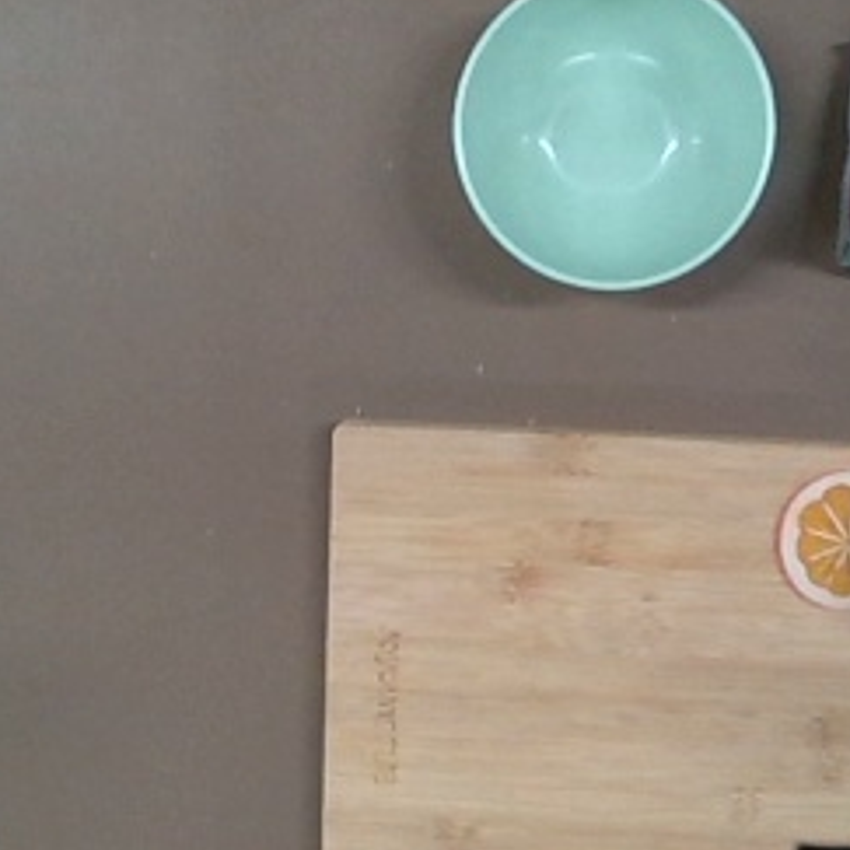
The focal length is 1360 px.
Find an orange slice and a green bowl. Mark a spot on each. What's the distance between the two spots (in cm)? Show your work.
Orange slice: at (848, 536), depth ~ 55.6 cm
Green bowl: at (613, 96), depth ~ 54.5 cm
Offset in the image plane ~ 20.4 cm
Depth offset = 55.6 - 54.5 = 1.1 cm
Distance = sqrt(offset in the image plane**2 + depth offset**2) = sqrt(20.4**2 + 1.1**2) = 20.4 cm
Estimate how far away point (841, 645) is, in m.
0.565
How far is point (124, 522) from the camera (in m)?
0.587
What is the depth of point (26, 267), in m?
0.577
